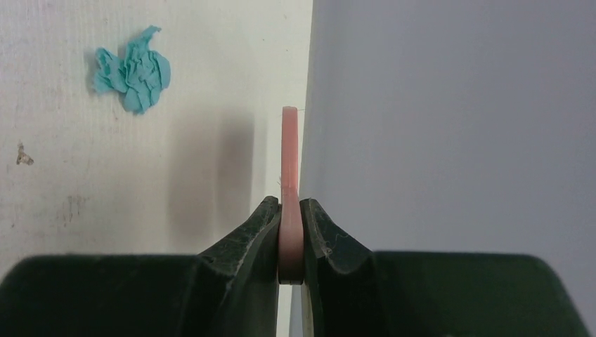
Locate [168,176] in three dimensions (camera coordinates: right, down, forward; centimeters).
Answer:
(-9.7, 0.6, 23.1)

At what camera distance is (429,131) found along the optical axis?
13.14 inches

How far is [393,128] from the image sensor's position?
357 mm

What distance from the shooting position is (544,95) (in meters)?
0.276

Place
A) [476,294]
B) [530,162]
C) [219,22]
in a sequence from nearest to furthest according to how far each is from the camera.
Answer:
[476,294] < [219,22] < [530,162]

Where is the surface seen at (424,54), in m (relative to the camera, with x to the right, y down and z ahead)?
(0.141, -0.125, 0.332)

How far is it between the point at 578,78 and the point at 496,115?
65mm

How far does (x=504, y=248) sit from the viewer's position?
30.1 cm

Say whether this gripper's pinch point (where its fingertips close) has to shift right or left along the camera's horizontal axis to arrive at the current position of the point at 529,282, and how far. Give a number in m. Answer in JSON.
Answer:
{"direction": "right", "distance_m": 0.027}

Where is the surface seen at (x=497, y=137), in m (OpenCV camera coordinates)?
(0.199, -0.030, 0.299)

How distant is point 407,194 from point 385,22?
202mm

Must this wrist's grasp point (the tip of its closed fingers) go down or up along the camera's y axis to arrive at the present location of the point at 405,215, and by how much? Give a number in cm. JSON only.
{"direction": "down", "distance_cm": 3.8}

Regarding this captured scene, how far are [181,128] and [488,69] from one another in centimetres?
29.4

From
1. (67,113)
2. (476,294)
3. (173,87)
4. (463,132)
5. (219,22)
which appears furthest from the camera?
(463,132)

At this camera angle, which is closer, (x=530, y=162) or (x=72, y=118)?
(x=72, y=118)

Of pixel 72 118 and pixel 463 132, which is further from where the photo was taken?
pixel 463 132

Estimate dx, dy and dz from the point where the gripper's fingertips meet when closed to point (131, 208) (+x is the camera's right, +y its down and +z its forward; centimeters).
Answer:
(-11.0, 1.0, 6.0)

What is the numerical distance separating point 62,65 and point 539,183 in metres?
0.382

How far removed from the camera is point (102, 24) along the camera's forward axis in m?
0.179

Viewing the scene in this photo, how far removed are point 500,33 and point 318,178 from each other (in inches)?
9.95

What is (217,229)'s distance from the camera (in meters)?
0.281

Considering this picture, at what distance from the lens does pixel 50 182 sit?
168mm

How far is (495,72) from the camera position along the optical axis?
0.972 feet

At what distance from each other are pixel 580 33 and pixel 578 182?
12.9 centimetres

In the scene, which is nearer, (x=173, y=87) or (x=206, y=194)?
(x=173, y=87)

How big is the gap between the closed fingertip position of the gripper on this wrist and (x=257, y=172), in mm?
173

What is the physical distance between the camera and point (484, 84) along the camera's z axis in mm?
302
